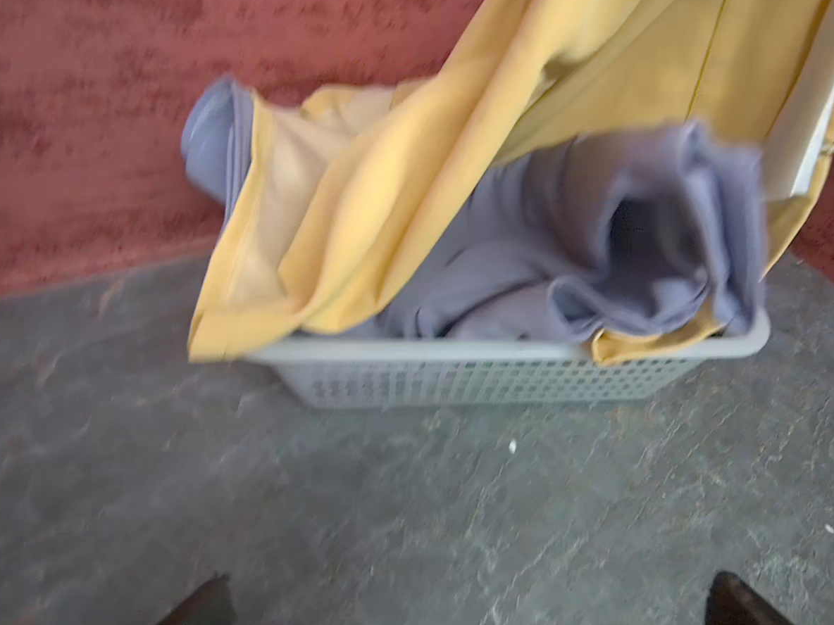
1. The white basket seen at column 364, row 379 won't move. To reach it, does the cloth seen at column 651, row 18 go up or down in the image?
down
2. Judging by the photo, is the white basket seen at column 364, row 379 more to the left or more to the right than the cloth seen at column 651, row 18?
left
